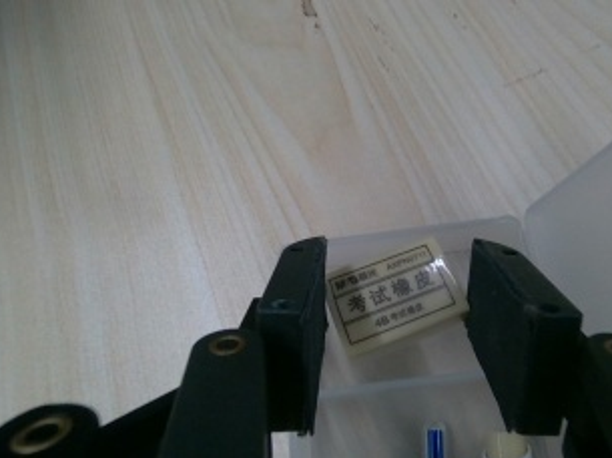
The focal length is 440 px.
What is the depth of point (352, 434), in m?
0.126
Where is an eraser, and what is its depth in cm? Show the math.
Location: (392, 294)
Edges: (334, 316), (450, 272)
Size in pixels = √((450 − 334)² + (316 − 272)²) = 124 px
Real size ≈ 2.6 cm
Distance = focal length × real size ÷ size in pixels = 440 × 2.6 ÷ 124 = 9.2 cm
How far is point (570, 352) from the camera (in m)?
0.069
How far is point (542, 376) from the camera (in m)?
0.070
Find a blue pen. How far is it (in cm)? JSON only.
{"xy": [436, 452], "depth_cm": 11.5}
